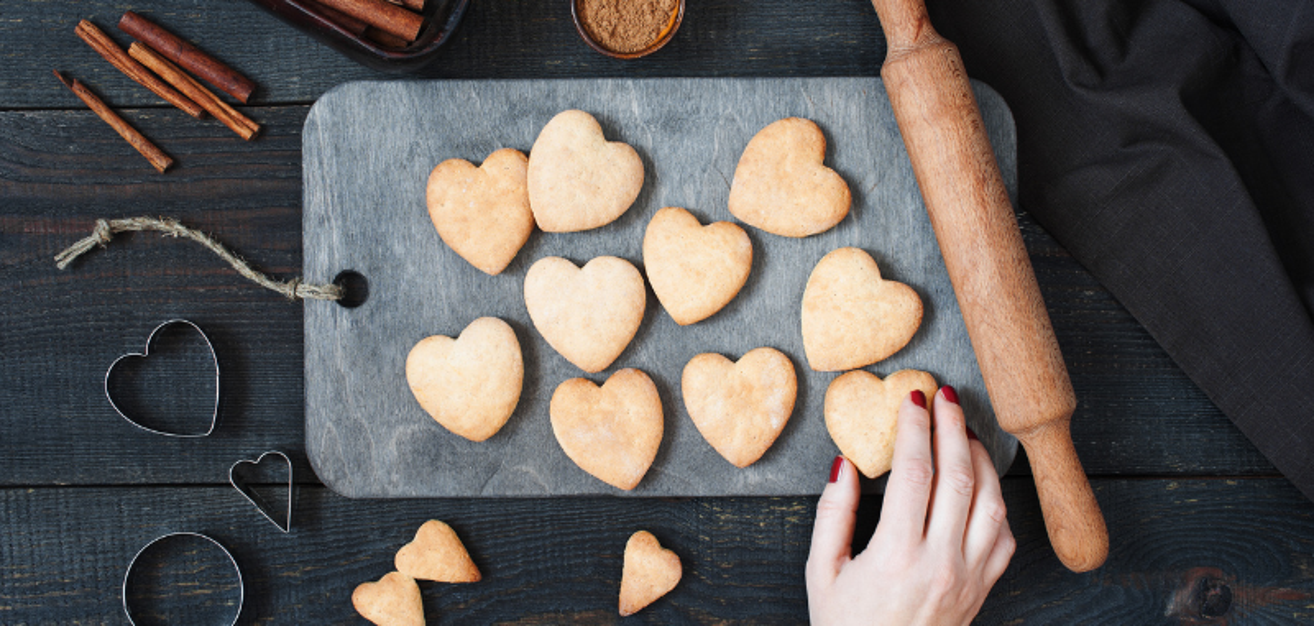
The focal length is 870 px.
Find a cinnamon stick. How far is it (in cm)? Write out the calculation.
Position in the image: (188, 56)
Endpoints: (122, 18), (250, 94)
Span in pixels = √((250 - 122)² + (94 - 18)²) = 149 px
Actual span ≈ 7.3 cm
Distance from the camera = focal length · actual span / span in pixels = 870 · 7.3 / 149 = 42.6 cm
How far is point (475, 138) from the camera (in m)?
0.408
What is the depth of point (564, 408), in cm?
40.4
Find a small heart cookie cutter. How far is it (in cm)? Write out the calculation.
Position in the image: (147, 354)
Endpoints: (156, 432), (178, 319)
Span in pixels = √((178 - 156)² + (432 - 319)²) = 115 px
Actual span ≈ 5.7 cm
Distance from the camera = focal length · actual span / span in pixels = 870 · 5.7 / 115 = 43.1 cm
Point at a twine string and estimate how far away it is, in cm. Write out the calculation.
Position in the image: (199, 237)
Endpoints: (78, 240), (340, 289)
Span in pixels = √((340 - 78)² + (289 - 240)²) = 267 px
Actual span ≈ 13.0 cm
Distance from the camera = focal length · actual span / span in pixels = 870 · 13.0 / 267 = 42.4 cm
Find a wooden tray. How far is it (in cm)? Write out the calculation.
Position in the image: (679, 173)
Endpoints: (309, 306), (1014, 193)
Span in pixels = √((1014 - 309)² + (306 - 193)²) = 714 px
Actual span ≈ 33.5 cm
Distance from the camera = focal length · actual span / span in pixels = 870 · 33.5 / 714 = 40.8 cm
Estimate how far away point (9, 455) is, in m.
0.440
